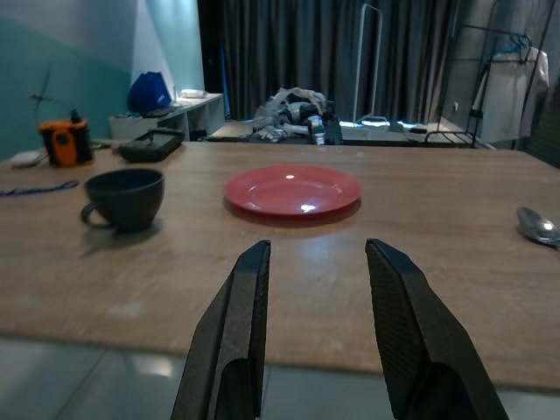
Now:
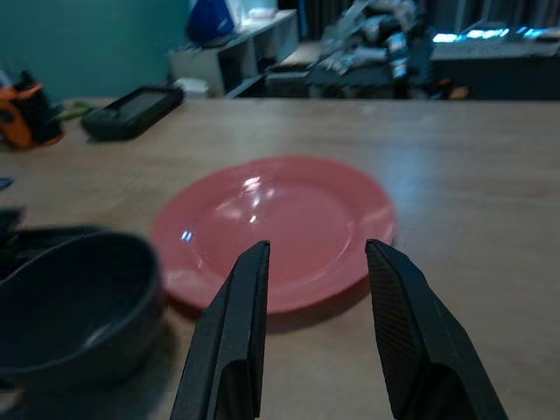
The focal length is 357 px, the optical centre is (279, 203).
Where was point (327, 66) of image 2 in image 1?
[262, 136]
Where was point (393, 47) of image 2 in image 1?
[313, 124]
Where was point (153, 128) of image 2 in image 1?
[169, 156]
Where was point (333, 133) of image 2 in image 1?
[301, 160]
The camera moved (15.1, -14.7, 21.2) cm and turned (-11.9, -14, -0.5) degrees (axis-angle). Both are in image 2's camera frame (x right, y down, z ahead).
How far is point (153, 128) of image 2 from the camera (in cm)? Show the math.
In image 1: (169, 156)
Lens distortion: small
With the camera's turn undone = (169, 156) rotated by (11.9, 14, 0.5) degrees = (257, 80)
Parallax in x = 257 - 153 = 104 px
Pixels from centre = 257 - 279 = -22 px
Depth = (focal length * move right - pixels from centre * move ahead) / parallax = (357 * 15.1 - (-22) * 21.2) / 104 = (5390.7 - (-466.4)) / 104 = 5857.1 / 104 = 56.3 cm
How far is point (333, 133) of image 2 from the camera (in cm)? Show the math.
In image 1: (301, 160)
Lens distortion: small
With the camera's turn undone = (301, 160) rotated by (11.9, 14, 0.5) degrees = (396, 78)
Parallax in x = 396 - 333 = 63 px
Pixels from centre = 396 - 279 = 117 px
Depth = (focal length * move right - pixels from centre * move ahead) / parallax = (357 * 15.1 - 117 * 21.2) / 63 = (5390.7 - 2480.4) / 63 = 2910.3 / 63 = 46.2 cm
